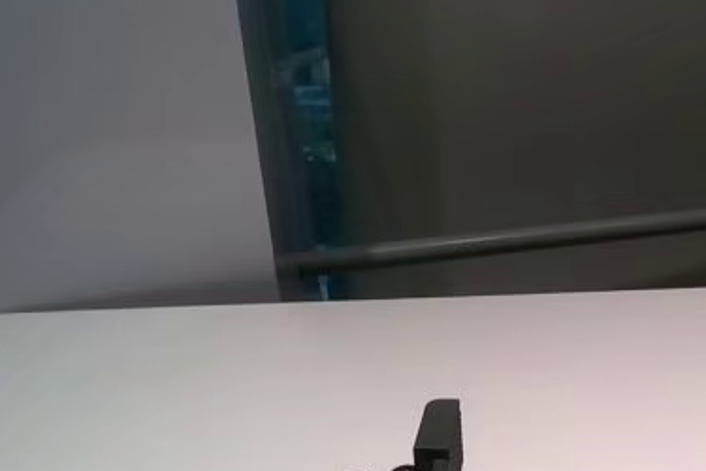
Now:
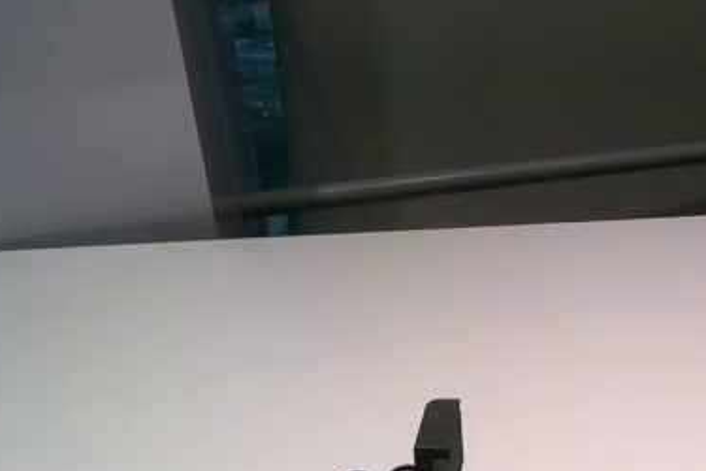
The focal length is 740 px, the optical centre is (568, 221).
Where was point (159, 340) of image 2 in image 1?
[226, 402]
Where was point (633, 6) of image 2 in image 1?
[680, 69]
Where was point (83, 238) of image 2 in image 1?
[152, 295]
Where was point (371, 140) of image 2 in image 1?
[421, 196]
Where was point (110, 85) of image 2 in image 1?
[186, 151]
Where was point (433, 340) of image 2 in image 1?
[491, 410]
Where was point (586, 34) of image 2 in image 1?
[633, 97]
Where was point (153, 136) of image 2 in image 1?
[223, 199]
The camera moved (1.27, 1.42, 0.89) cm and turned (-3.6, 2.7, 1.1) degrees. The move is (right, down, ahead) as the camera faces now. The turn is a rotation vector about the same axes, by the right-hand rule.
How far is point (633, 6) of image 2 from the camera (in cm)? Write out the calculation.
In image 1: (680, 69)
Lens distortion: small
Without the rotation = (680, 69) rotated by (3.6, -2.7, -1.1) degrees = (643, 19)
Disparity in y = 19 - 6 = 13 px
Pixels from centre = 19 - 221 = -202 px
Depth = (focal length * move down - pixels from centre * move ahead) / disparity = (740 * 1.42 - (-202) * 0.89) / 13 = (1050.8 - (-179.78)) / 13 = 1230.58 / 13 = 94.7 cm
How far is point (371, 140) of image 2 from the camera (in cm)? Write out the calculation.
In image 1: (421, 196)
Lens distortion: small
Without the rotation = (421, 196) rotated by (3.6, -2.7, -1.1) degrees = (383, 152)
Disparity in x = 383 - 371 = 12 px
Pixels from centre = 383 - 568 = -185 px
Depth = (focal length * move right - pixels from centre * move ahead) / disparity = (740 * 1.27 - (-185) * 0.89) / 12 = (939.8 - (-164.65)) / 12 = 1104.45 / 12 = 92.0 cm
